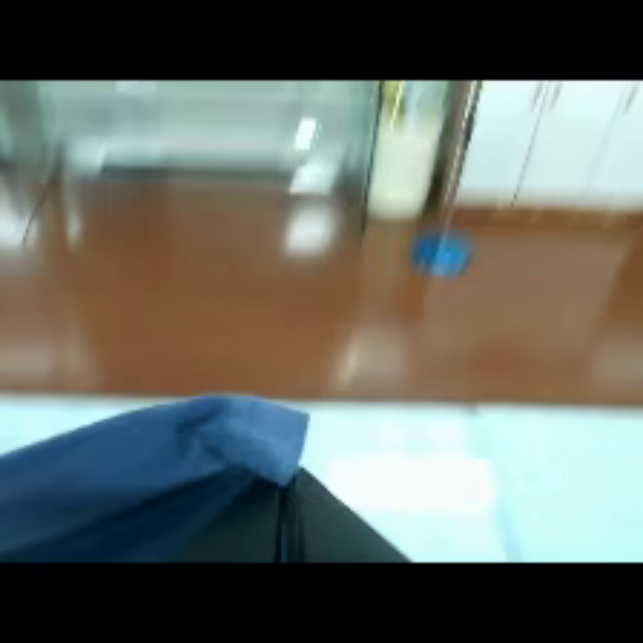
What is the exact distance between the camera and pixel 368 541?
0.143 meters

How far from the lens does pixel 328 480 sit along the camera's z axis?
81.7 cm
